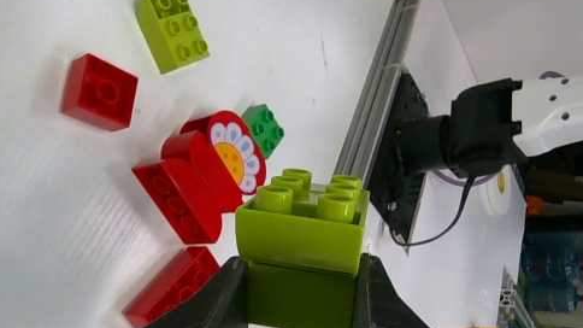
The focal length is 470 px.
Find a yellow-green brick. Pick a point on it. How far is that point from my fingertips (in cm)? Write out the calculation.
Where the fingertips would meet: pixel (285, 272), depth: about 14.9 cm
Yellow-green brick: pixel (169, 24), depth: about 29.7 cm
Forward = object depth - fingertip depth = 29.7 - 14.9 = 14.8 cm
Right of the fingertips: about -8.0 cm
Down from the fingertips: about -13.9 cm
Straight-line distance = sqrt(forward^2 + right^2 + down^2) = sqrt(14.8^2 + (-8.0)^2 + (-13.9)^2) = 21.8 cm
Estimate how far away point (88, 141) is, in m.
0.275
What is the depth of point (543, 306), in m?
4.105
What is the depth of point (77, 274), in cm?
26.6
